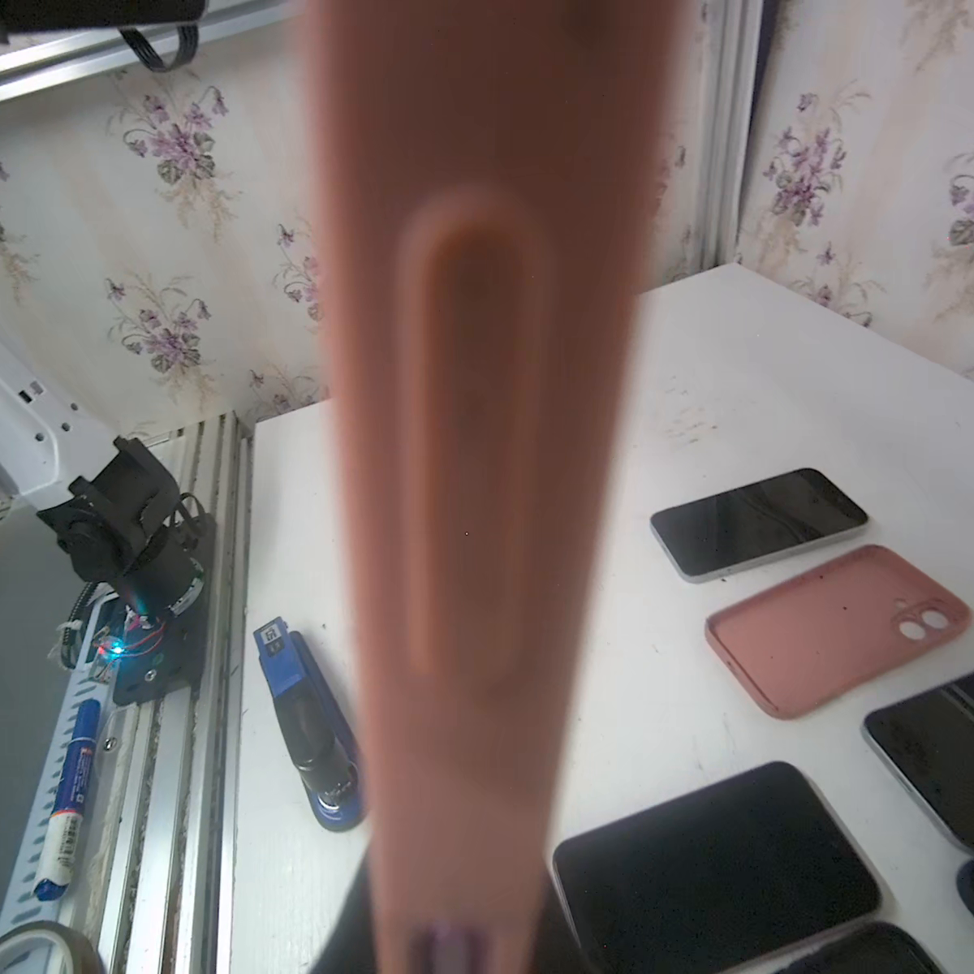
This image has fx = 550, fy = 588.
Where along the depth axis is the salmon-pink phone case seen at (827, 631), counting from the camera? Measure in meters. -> 0.37 meters, roughly.
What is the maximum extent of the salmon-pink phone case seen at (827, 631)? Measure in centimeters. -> 15 centimeters.
